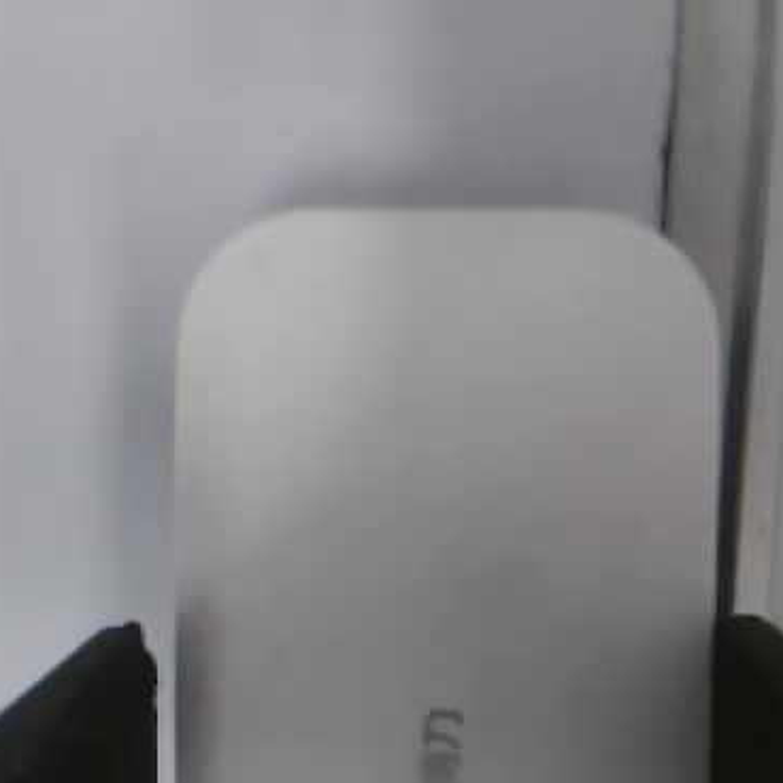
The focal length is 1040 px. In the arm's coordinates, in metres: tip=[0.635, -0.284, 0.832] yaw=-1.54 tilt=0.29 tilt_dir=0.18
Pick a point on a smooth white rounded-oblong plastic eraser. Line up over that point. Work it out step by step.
Smooth white rounded-oblong plastic eraser: pixel (450, 641)
Going straight down, the gripper lands at: (424, 690)
Offset right in the image ≈ 0.002 m
Offset up in the image ≈ 0.008 m
Image right, in the arm's axes = (cos(yaw), sin(yaw)) = (cos(-1.54), sin(-1.54)) = (0.031, -1.000)
Image up, in the arm's axes = (-sin(yaw), cos(yaw)) = (1.000, 0.031)
Move = offset right × image right + offset up × image up = 0.002 × (0.031, -1.000) + 0.008 × (1.000, 0.031) = (0.008, -0.002) m
Target = tip + move = (0.635, -0.284) + (0.008, -0.002) = (0.643, -0.286) m
Distance to move = √(0.008² + (-0.002)²) = 0.008 m
Lined up to begin with (within 0.02 m)? 0.008 < 0.02, so yes
